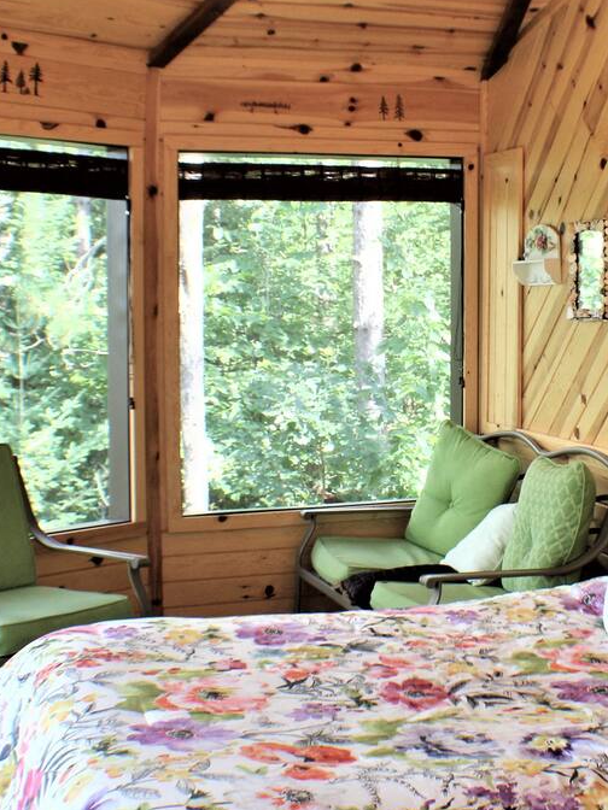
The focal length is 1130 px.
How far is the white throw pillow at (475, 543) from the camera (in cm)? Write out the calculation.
Endpoints: (450, 568), (516, 504)
Real size ≈ 33.3 cm
Apparent size = √((516 - 450)² + (568 - 504)²) = 92 px
Distance = focal length × real size / apparent size = 1130 × 33.3 / 92 = 409.0 cm
